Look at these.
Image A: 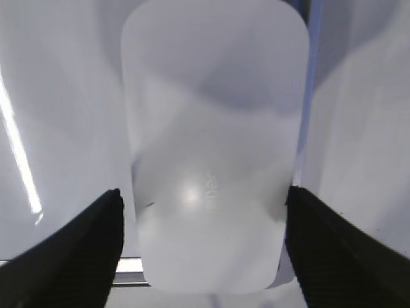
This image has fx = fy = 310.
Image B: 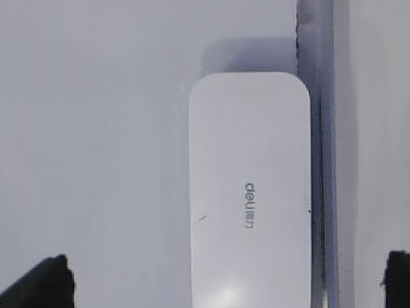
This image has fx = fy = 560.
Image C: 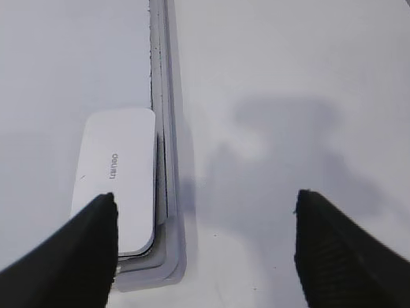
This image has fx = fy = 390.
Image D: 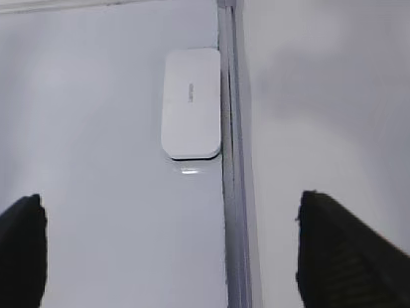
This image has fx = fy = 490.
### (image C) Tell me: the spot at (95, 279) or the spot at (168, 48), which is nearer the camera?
The spot at (95, 279).

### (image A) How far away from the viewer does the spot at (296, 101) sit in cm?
10.7 cm.

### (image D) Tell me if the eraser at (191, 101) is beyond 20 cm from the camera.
Yes.

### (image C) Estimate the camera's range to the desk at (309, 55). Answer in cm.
43.2 cm.

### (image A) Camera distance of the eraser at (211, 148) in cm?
11.3 cm.

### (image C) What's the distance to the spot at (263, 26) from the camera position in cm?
46.3 cm.

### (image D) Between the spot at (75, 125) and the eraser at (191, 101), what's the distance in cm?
14.3 cm.

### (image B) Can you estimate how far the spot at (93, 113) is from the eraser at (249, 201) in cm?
10.2 cm.

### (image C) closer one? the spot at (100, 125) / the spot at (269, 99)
The spot at (100, 125).

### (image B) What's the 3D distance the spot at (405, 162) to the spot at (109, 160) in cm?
16.1 cm.

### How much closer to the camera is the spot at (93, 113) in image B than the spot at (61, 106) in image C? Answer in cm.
9.0 cm.

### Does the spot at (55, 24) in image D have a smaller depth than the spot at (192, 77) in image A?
No.

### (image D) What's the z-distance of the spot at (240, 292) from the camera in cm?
44.1 cm.

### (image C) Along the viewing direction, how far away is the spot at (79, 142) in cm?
37.3 cm.

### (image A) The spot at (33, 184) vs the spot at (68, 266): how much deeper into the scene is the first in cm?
8.8 cm.

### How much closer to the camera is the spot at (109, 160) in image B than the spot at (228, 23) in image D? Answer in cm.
26.5 cm.

